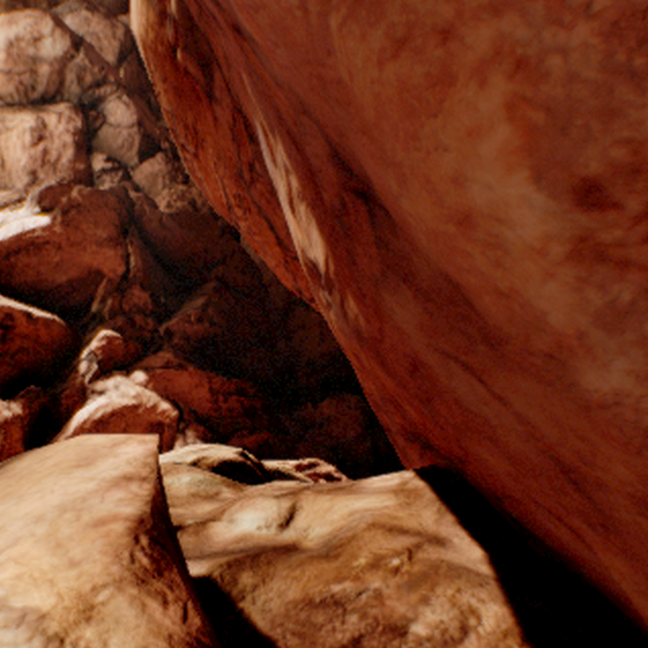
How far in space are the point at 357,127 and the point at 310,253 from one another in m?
3.90

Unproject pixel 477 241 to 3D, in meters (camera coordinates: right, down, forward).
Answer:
(0.77, -0.39, 3.66)

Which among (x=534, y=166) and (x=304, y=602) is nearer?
(x=534, y=166)

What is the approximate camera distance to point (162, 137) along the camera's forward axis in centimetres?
3488

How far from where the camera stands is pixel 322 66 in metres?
3.93

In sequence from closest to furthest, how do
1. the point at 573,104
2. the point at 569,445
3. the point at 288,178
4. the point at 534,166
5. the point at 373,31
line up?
the point at 573,104 → the point at 534,166 → the point at 373,31 → the point at 569,445 → the point at 288,178

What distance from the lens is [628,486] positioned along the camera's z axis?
13.0 ft

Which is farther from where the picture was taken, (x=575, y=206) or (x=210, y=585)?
(x=210, y=585)

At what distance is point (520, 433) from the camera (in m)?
4.87

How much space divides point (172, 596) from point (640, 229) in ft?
9.45

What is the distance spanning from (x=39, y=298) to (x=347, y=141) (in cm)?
1924

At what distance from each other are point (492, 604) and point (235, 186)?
26.7ft

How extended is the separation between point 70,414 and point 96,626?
1767cm

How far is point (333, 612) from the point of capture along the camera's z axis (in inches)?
225

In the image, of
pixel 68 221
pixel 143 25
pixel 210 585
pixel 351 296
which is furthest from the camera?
pixel 68 221

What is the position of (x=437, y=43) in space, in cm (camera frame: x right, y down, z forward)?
(44, -112, 305)

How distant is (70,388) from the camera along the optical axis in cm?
1948

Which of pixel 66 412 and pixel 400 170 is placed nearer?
pixel 400 170

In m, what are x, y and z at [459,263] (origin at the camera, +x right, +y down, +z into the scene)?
(0.74, -0.30, 3.98)

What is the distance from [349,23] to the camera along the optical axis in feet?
11.0

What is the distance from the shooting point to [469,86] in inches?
119

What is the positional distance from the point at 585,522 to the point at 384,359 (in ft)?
8.32

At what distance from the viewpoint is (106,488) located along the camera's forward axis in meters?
4.18
